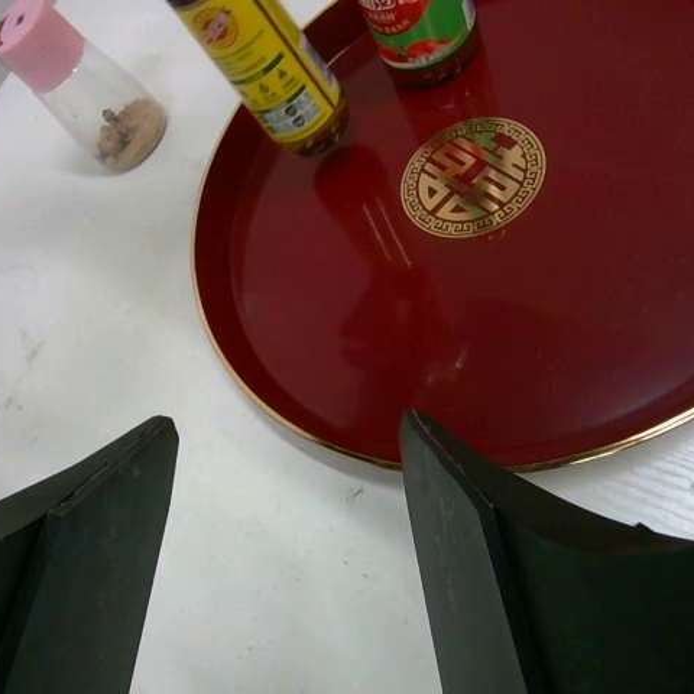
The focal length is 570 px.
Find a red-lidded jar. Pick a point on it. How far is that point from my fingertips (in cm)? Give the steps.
Where the fingertips would meet: at (287, 425), depth ≈ 14.9 cm
Red-lidded jar: at (427, 39), depth ≈ 28.2 cm
Ahead = object depth − fingertip depth = 28.2 − 14.9 = 13.3 cm
Right of the fingertips ≈ 6.6 cm
Down from the fingertips ≈ -17.6 cm
Straight-line distance = √(ahead² + right² + down²) = √(13.3² + 6.6² + (-17.6)²) = 23.0 cm
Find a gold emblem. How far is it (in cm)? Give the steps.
Location: (474, 177)
Edges: (402, 201), (544, 154)
Size in the image = √((544 − 402)² + (201 − 154)²) = 150 px
Actual size ≈ 7.0 cm
Distance = focal length × actual size ÷ size in the image = 570 × 7.0 ÷ 150 = 26.6 cm
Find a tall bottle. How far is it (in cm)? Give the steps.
Location: (285, 86)
Edges: (233, 85), (301, 33)
Size in the image = √((301 − 233)² + (85 − 33)²) = 86 px
Actual size ≈ 3.9 cm
Distance = focal length × actual size ÷ size in the image = 570 × 3.9 ÷ 86 = 25.8 cm
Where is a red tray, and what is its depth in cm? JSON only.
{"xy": [566, 310], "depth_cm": 23.6}
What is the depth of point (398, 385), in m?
0.258
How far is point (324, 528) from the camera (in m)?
0.254
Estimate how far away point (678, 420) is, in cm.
18.6
